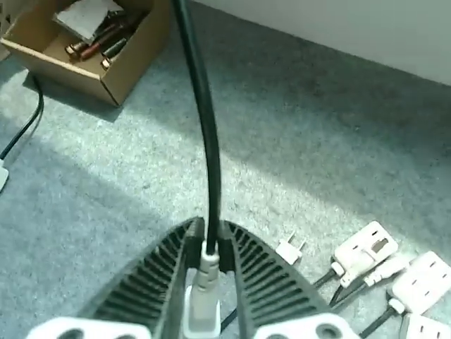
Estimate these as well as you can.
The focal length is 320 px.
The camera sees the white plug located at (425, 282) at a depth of 10 inches.
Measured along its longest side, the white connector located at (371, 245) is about 2 inches.
